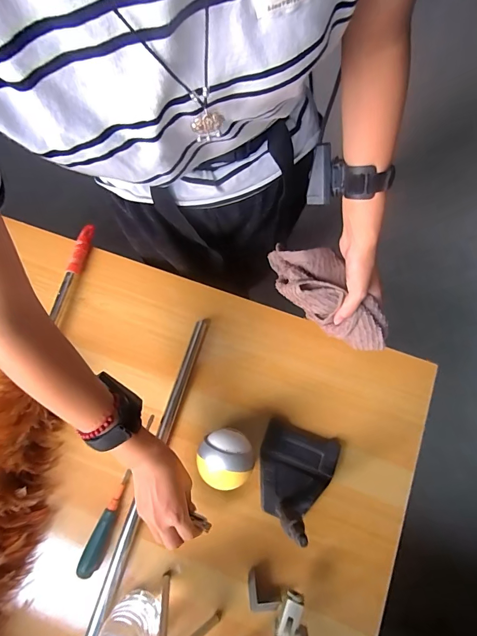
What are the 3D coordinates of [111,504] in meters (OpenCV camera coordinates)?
(-0.176, 0.259, 0.508)

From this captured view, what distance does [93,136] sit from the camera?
241mm

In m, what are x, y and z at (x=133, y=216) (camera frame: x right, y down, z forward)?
(-0.144, -0.139, 0.499)

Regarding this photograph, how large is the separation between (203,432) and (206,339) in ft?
0.463

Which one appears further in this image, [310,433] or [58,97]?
[310,433]

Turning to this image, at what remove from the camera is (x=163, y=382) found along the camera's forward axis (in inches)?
22.60

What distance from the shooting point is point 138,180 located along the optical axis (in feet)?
1.008

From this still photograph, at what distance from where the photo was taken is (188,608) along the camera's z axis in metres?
0.486

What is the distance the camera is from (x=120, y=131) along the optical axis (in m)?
0.245

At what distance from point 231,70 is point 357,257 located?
28.2 centimetres

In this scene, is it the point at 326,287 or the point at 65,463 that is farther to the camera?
the point at 65,463

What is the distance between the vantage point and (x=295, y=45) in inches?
8.70

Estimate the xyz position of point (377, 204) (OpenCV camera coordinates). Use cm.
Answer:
(15.9, -13.0, 41.9)

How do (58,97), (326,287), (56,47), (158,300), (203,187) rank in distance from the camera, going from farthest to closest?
(158,300)
(326,287)
(203,187)
(58,97)
(56,47)

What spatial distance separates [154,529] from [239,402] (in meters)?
0.204

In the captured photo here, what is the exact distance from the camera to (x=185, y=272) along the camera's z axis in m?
0.635

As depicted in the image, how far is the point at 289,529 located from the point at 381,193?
372 millimetres

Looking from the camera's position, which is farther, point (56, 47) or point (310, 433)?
point (310, 433)

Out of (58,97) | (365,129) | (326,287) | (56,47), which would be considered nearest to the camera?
(56,47)

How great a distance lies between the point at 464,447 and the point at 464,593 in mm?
473

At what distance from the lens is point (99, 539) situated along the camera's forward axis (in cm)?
49.0

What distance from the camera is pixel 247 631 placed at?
47.0 centimetres

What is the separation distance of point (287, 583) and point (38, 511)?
346 mm
